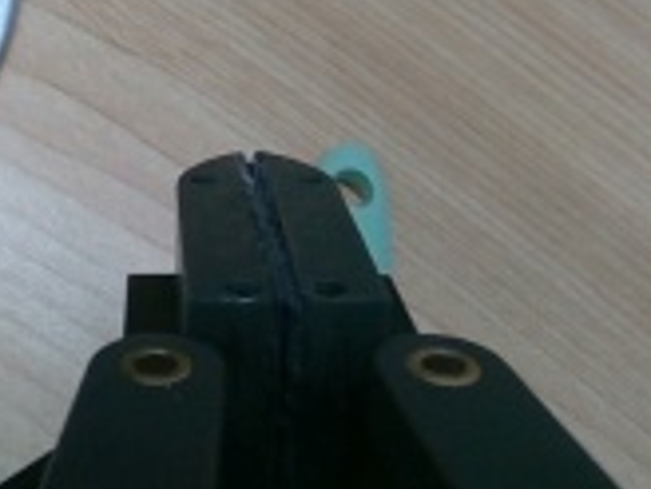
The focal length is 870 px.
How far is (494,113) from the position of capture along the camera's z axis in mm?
171

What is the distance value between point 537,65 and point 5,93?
103mm

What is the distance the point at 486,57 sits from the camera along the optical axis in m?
0.17

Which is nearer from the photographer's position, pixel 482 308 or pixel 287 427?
pixel 287 427

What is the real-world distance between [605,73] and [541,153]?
0.02 meters

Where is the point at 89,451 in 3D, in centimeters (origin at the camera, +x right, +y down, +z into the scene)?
(-1.7, 1.5, 6.1)

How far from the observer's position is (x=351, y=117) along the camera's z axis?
0.534ft

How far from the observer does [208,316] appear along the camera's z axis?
7.9 centimetres

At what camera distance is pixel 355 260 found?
0.285 ft

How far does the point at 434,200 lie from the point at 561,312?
2.9 cm

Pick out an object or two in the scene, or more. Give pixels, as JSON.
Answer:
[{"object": "pale green strip", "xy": [355, 184]}]

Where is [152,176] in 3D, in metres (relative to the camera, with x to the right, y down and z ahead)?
(-0.030, -0.012, 0.149)

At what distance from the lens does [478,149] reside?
167 millimetres

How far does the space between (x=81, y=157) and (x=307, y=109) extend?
0.04 m

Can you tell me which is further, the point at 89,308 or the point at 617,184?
the point at 617,184

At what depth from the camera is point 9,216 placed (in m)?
0.14

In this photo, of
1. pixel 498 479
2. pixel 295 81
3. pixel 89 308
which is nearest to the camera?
pixel 498 479

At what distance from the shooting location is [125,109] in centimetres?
15.1
